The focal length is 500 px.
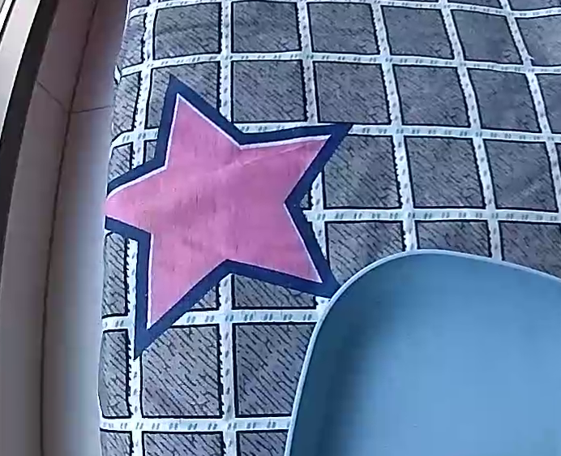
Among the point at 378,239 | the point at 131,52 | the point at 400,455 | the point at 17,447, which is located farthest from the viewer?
the point at 17,447

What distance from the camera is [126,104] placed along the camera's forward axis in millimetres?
277

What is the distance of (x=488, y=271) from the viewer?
23.6 centimetres

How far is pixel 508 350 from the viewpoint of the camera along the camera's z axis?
22.9cm

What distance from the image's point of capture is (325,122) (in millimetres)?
273

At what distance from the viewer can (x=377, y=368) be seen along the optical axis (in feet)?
0.749

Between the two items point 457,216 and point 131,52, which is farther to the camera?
point 131,52

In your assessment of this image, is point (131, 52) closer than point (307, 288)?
No

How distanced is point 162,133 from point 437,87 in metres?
0.160

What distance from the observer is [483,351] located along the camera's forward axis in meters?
0.230

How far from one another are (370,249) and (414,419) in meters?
0.087

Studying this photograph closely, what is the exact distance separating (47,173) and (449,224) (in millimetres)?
755

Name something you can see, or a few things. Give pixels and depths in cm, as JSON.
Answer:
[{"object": "grid-patterned table", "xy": [446, 36], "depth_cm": 29.4}, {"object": "square blue plate", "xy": [462, 410], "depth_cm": 22.2}]

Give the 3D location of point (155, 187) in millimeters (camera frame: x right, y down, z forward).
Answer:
(-65, -23, 258)

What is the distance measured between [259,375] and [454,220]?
13.0cm

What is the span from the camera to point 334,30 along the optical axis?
29.6cm

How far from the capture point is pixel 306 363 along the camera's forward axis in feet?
0.686

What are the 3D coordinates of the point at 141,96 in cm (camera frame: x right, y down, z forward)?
(-7.9, -8.0, 27.7)
